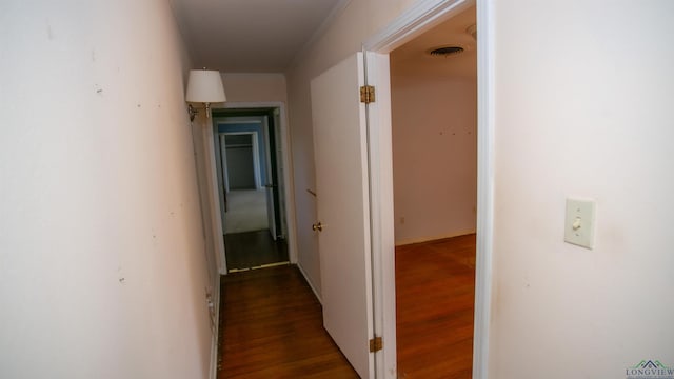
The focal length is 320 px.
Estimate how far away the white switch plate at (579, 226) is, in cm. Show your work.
Endpoints: (581, 199), (579, 246)
Physical size ~ 10.9 cm
Size in the image = sqrt((581 - 579)**2 + (246 - 199)**2) = 47 px
Depth = focal length * physical size / size in the image = 320 * 10.9 / 47 = 74.2 cm
